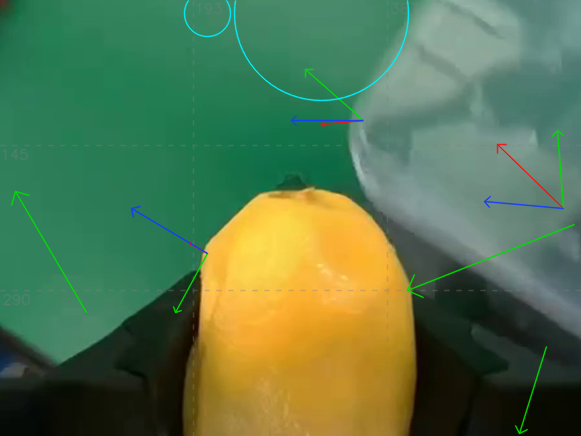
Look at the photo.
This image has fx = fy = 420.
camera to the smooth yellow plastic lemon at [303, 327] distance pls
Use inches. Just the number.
2.9
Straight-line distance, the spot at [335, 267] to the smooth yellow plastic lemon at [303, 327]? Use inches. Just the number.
0.5
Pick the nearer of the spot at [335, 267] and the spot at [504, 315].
spot at [335, 267]
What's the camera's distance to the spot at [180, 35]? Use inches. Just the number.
8.5
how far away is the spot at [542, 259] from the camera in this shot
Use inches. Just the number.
9.4
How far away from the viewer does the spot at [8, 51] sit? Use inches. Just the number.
8.7
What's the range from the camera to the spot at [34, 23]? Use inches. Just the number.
8.5
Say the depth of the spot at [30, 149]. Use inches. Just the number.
9.3
